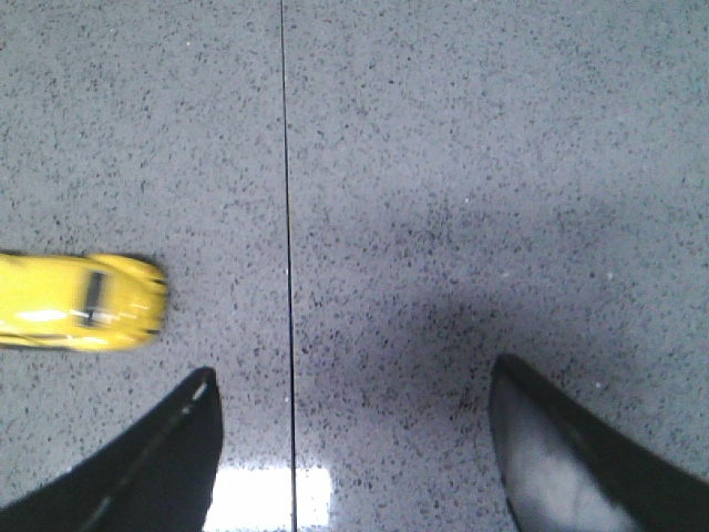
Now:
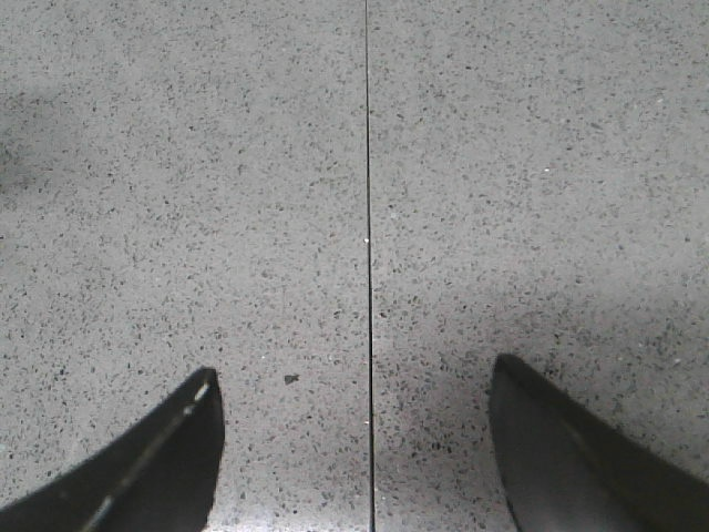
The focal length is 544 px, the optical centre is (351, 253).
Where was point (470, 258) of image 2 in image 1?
[391, 293]
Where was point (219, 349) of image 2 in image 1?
[129, 393]
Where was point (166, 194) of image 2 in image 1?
[57, 213]
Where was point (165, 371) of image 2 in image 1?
[69, 419]
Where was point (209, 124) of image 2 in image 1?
[105, 130]
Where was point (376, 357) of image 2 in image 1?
[297, 397]
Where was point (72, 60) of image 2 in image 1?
out of view
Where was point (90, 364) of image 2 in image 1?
out of view
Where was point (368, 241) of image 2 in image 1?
[288, 272]
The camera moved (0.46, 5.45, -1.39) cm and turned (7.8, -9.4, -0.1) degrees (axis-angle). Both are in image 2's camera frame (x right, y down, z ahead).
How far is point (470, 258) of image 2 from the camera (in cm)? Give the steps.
Match in image 1: (391, 293)
Lens distortion: small
Without the rotation = (391, 293) rotated by (-7.8, 9.4, 0.1) degrees = (484, 371)
Parallax in y = 371 − 258 = 113 px
Pixels from centre = 371 − 253 = 118 px
Depth = (focal length × move down − pixels from centre × move ahead) ÷ parallax = (544 × 5.45 − 118 × (-1.39)) ÷ 113 = (2964.8 − (-164.02)) ÷ 113 = 3128.82 ÷ 113 = 27.7 cm
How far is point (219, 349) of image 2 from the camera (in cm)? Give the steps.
Match in image 1: (129, 393)
Lens distortion: small
Without the rotation = (129, 393) rotated by (-7.8, 9.4, 0.1) degrees = (220, 465)
Parallax in y = 465 − 349 = 116 px
Pixels from centre = 465 − 253 = 212 px
Depth = (focal length × move down − pixels from centre × move ahead) ÷ parallax = (544 × 5.45 − 212 × (-1.39)) ÷ 116 = (2964.8 − (-294.68)) ÷ 116 = 3259.48 ÷ 116 = 28.1 cm
